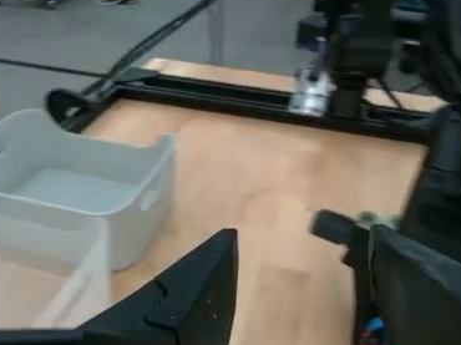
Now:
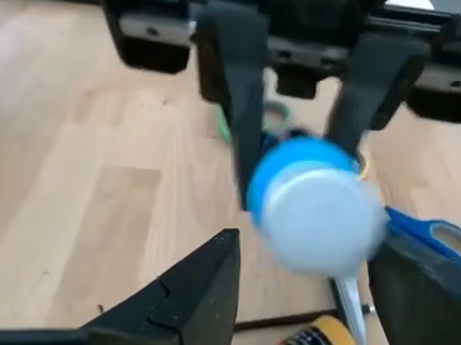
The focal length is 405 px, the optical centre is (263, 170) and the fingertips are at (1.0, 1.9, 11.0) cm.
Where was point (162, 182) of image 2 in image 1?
[311, 283]
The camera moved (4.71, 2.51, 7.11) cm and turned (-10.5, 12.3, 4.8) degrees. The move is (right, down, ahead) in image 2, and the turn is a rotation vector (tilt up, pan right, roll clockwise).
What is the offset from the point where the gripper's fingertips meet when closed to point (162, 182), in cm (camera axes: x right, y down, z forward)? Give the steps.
In image 1: (311, 283)
Lens distortion: small
Without the rotation = (311, 283) rotated by (10.5, -12.3, -4.8) degrees = (229, 205)
Parallax in x = 229 - 162 = 67 px
Pixels from centre = 229 - 263 = -34 px
Depth = (focal length * move right - pixels from centre * move ahead) / parallax = (405 * 4.71 - (-34) * 7.11) / 67 = (1907.55 - (-241.74)) / 67 = 2149.29 / 67 = 32.1 cm
Right of the camera = (x - centre x) * depth / focal length = (162 - 263) * 32.1 / 405 = -8.0 cm
Down from the camera = (y - centre y) * depth / focal length = (182 - 170) * 32.1 / 405 = 1.0 cm
Offset = (right, down, depth) - fingertips = (-8.0, 1.0, 32.1) - (1.0, 1.9, 11.0) = (-9.0, -0.9, 21.1) cm
Is that point where the fingertips would close? no
